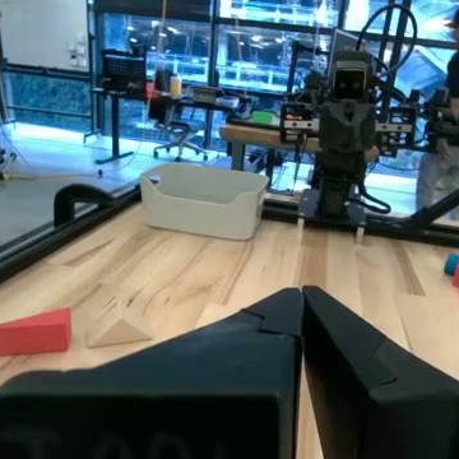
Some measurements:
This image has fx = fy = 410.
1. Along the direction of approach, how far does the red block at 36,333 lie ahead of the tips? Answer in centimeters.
20.0
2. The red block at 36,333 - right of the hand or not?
no
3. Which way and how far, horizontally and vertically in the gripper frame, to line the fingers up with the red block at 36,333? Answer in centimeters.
20.0 left / 14.2 down
